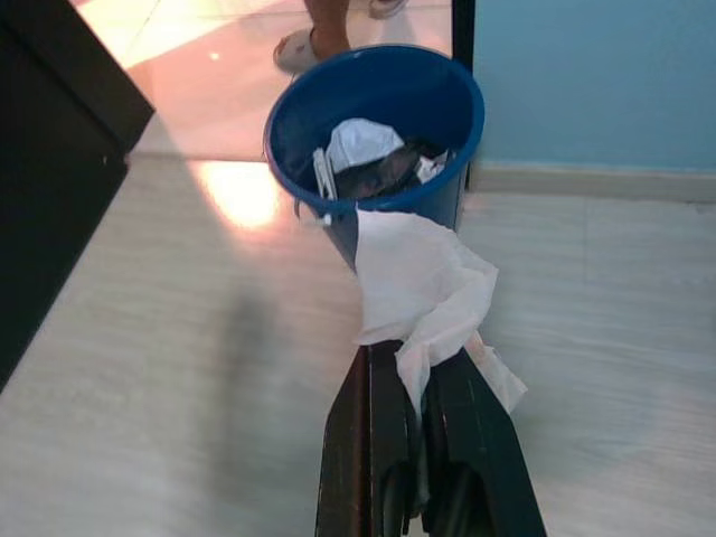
**Question:** What's farther from the viewpoint: the spot at pixel (648,278) or the spot at pixel (597,465)?
**Answer:** The spot at pixel (648,278)

**Question:** What's farther from the viewpoint: the spot at pixel (370,36) or the spot at pixel (214,226)?
**Answer:** The spot at pixel (370,36)

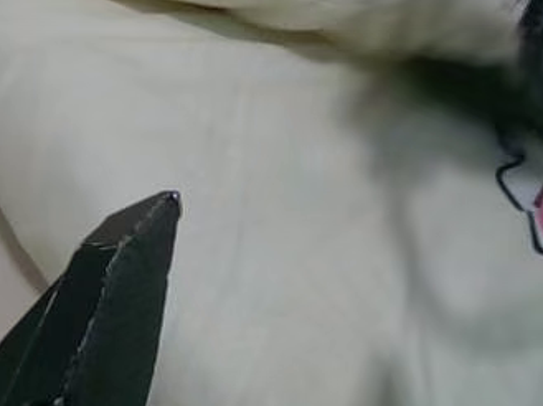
**Question:** What's farther from the viewpoint: the spot at pixel (433,48) or the spot at pixel (342,213)?
**Answer:** The spot at pixel (433,48)

